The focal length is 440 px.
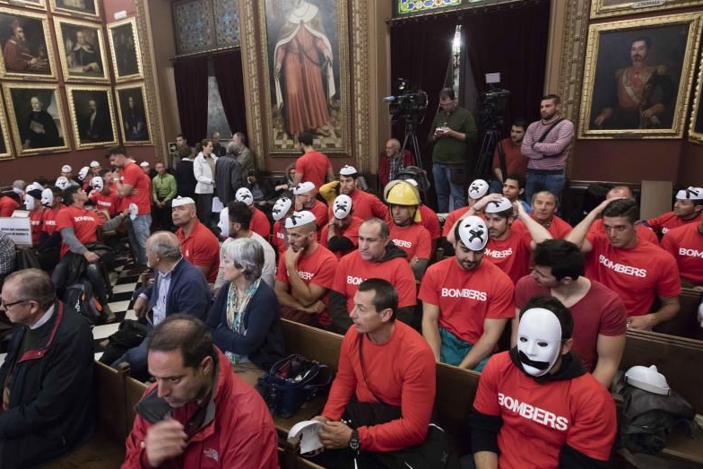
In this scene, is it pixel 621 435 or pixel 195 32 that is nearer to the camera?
pixel 621 435

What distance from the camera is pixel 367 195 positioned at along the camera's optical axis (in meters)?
5.53

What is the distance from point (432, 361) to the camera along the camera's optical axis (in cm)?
226

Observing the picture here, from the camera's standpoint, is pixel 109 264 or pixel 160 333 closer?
pixel 160 333

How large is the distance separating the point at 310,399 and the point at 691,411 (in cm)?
208

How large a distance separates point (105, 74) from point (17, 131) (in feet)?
9.28

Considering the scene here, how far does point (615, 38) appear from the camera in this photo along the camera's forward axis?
652cm

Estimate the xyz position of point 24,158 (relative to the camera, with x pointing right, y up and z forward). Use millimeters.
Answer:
(-7616, 1775, 9497)

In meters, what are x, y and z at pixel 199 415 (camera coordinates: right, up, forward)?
(-0.62, -0.73, 1.72)

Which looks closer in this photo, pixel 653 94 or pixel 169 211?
pixel 653 94

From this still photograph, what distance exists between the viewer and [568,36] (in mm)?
6730

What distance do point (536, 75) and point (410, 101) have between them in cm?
216

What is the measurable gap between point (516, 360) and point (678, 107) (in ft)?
20.3

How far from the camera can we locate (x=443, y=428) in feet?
8.60

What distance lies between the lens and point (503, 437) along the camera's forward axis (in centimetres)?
222

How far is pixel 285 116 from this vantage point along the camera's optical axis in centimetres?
902

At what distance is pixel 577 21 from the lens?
21.8ft

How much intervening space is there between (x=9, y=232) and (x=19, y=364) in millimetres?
3807

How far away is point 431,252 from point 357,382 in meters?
2.16

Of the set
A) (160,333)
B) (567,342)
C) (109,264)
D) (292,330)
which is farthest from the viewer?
(109,264)

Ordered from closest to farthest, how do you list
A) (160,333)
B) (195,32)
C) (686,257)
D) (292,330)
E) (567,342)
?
(160,333)
(567,342)
(292,330)
(686,257)
(195,32)

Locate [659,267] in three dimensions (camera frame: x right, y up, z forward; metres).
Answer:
(2.17, -0.23, 3.29)

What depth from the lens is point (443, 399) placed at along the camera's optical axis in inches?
101
